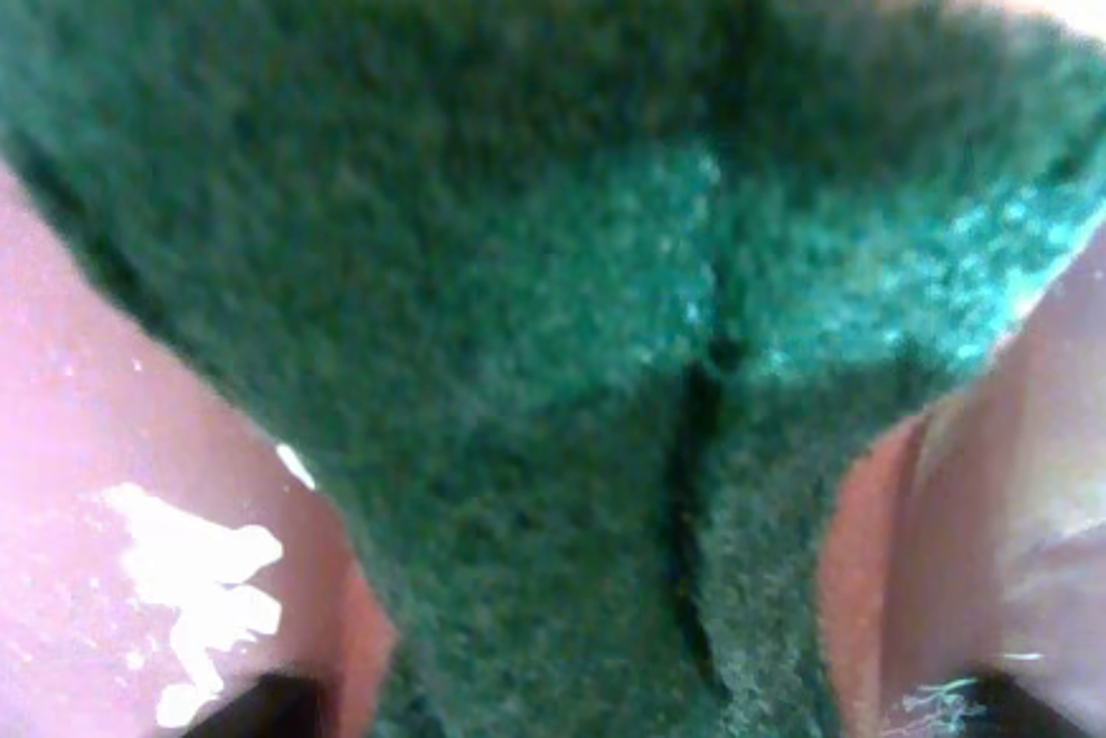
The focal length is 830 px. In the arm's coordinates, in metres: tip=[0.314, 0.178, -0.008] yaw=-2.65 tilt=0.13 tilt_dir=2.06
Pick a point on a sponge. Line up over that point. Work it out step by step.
Sponge: at (579, 221)
Where the gripper would land: (634, 679)
Offset right in the picture ≈ -0.004 m
Offset up in the picture ≈ 0.061 m
Picture right, in the arm's axes = (cos(yaw), sin(yaw)) = (cos(-2.65), sin(-2.65)) = (-0.882, -0.472)
Picture up, in the arm's axes = (-sin(yaw), cos(yaw)) = (0.472, -0.882)
Move = offset right × picture right + offset up × picture up = -0.004 × (-0.882, -0.472) + 0.061 × (0.472, -0.882) = (0.032, -0.052) m
New position = tip + move = (0.314, 0.178) + (0.032, -0.052) = (0.346, 0.126) m
Distance to move = √(0.032² + (-0.052)²) = 0.061 m
Lined up already (within 0.02 m)? 0.061 ≥ 0.02, so no
